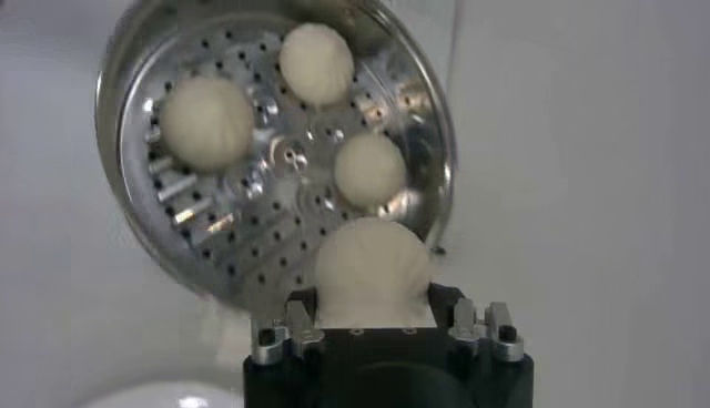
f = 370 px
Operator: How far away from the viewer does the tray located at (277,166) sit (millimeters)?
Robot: 351 millimeters
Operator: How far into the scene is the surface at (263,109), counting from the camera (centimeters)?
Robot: 35.2 centimeters
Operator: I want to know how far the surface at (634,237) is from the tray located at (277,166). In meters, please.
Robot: 0.574 meters
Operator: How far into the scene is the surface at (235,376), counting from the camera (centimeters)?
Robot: 43.9 centimeters
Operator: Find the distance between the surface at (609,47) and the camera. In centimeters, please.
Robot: 60.3 centimeters
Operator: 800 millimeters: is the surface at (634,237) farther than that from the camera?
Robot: nope
